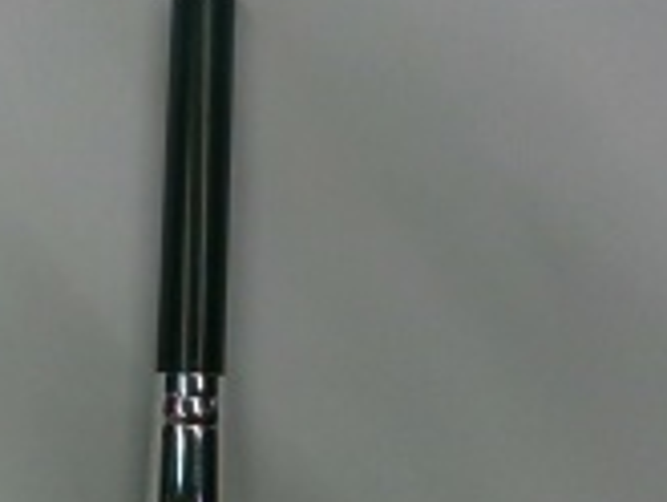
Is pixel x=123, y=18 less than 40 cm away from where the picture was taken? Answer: Yes
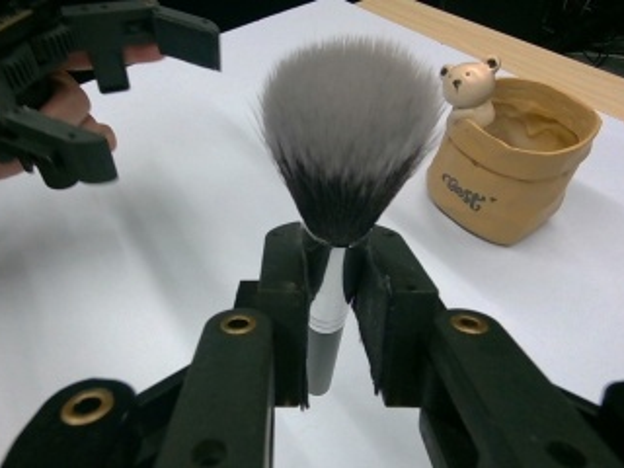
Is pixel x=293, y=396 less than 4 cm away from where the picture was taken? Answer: No
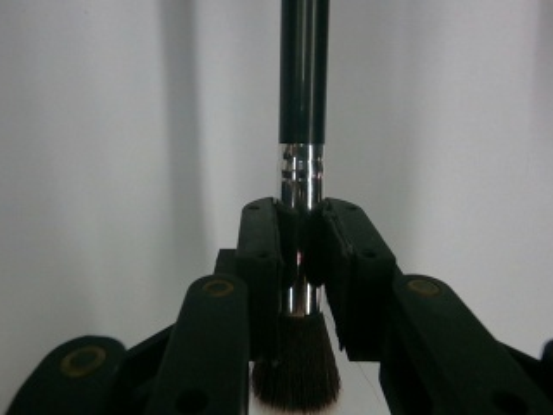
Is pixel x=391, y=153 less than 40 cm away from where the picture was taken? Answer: Yes
